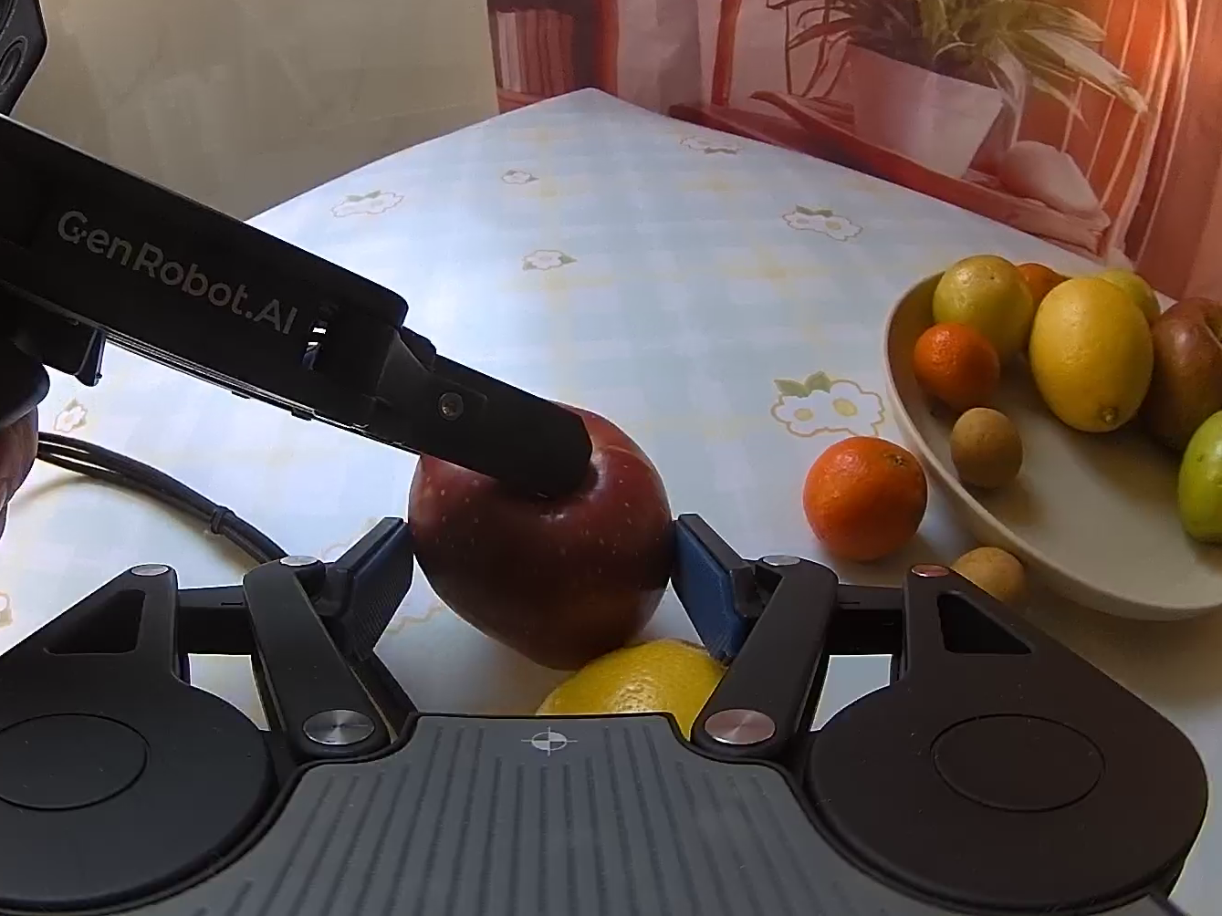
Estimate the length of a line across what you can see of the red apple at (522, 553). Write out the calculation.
True size ~ 4.9 cm
Edge pixels: (430, 585), (668, 505)
Size in pixels = sqrt((668 - 430)**2 + (585 - 505)**2) = 251 px
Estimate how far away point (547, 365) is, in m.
0.278
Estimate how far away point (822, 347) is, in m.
0.274
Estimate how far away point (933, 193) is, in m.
0.489
